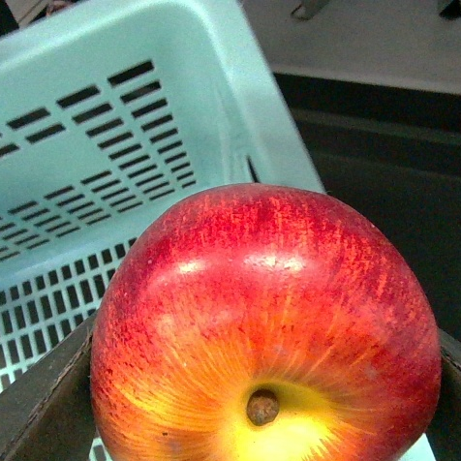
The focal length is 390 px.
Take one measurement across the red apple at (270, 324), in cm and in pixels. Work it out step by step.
Actual size ≈ 6.4 cm
Edge pixels: (96, 324), (435, 324)
Size in pixels = 435 − 96 = 339 px
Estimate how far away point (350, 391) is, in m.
0.065
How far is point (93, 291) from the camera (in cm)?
33.3
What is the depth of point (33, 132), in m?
0.216
